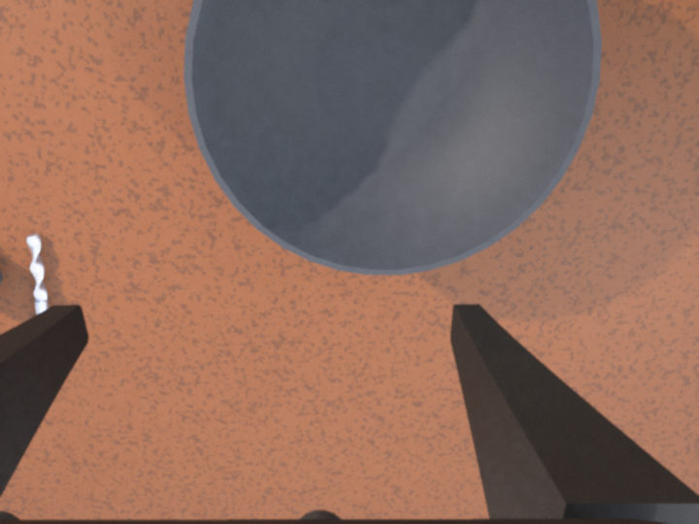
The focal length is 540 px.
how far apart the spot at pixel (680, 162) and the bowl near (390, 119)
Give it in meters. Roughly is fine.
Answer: 0.15
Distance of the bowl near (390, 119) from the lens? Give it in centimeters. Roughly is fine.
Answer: 27
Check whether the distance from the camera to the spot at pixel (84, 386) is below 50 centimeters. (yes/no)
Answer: Yes
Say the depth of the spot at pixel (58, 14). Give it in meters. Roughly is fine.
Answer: 0.24
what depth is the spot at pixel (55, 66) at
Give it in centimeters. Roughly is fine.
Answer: 25
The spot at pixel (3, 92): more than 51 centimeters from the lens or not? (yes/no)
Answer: No
